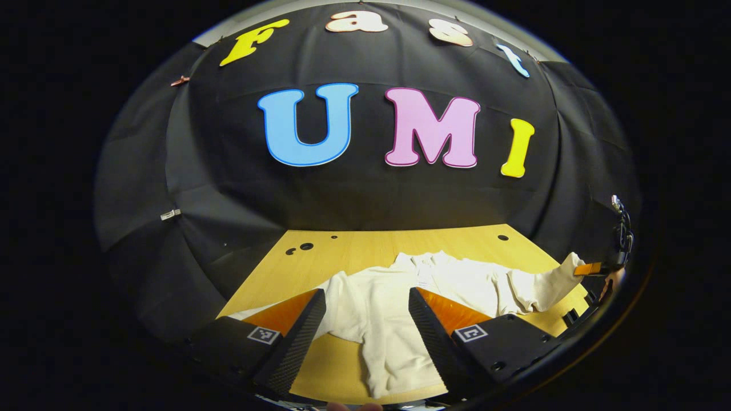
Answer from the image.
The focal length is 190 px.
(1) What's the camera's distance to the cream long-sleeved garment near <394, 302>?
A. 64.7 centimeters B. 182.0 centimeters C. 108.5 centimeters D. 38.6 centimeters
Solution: D. 38.6 centimeters
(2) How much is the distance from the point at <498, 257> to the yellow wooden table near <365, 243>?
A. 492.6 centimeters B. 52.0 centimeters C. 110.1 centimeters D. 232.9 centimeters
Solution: B. 52.0 centimeters
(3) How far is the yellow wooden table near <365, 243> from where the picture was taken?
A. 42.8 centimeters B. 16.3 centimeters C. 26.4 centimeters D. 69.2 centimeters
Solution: D. 69.2 centimeters
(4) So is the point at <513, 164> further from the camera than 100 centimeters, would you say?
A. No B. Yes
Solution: A. No
